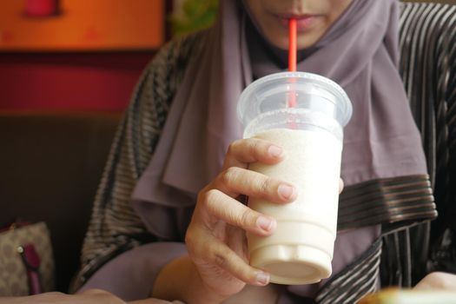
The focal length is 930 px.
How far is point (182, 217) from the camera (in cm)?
96.4
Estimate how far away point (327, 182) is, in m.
0.652
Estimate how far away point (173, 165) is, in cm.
93.9
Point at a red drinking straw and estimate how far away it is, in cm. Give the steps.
Position in the image: (292, 56)
Opposite edges: (292, 18), (292, 107)
Span in pixels = 107 - 18 = 89 px
Actual span: about 7.3 cm
Distance from the camera = focal length * actual span / span in pixels = 930 * 7.3 / 89 = 76.3 cm
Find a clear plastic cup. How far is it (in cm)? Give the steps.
Position in the image: (303, 166)
Opposite edges: (296, 72), (300, 282)
Span in pixels = sqrt((300 - 296)^2 + (282 - 72)^2) = 210 px
Actual span: about 14.8 cm
Distance from the camera = focal length * actual span / span in pixels = 930 * 14.8 / 210 = 65.5 cm
